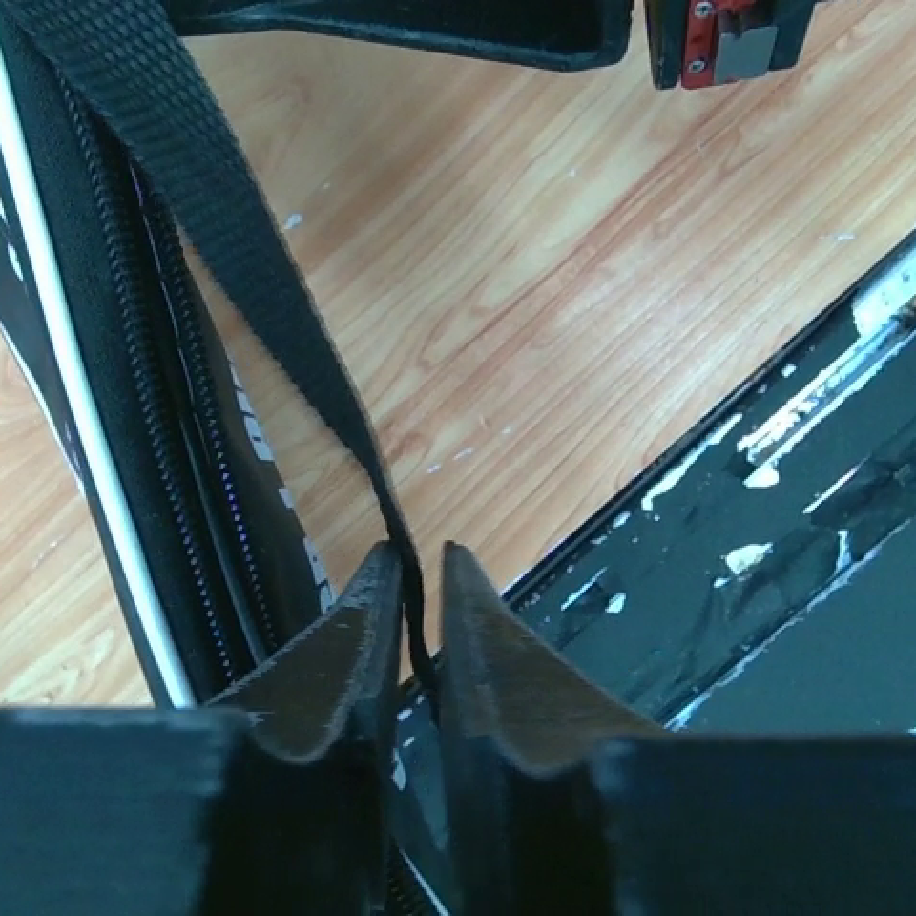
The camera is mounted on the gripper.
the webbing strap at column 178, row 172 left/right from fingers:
Left by 1.3 in.
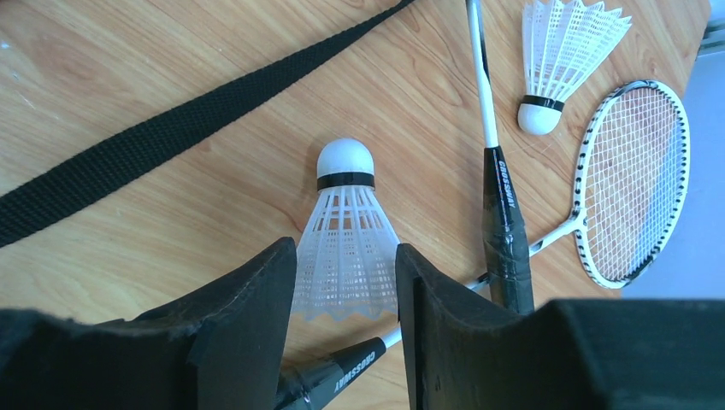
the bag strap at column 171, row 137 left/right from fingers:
Left by 2.6 in.
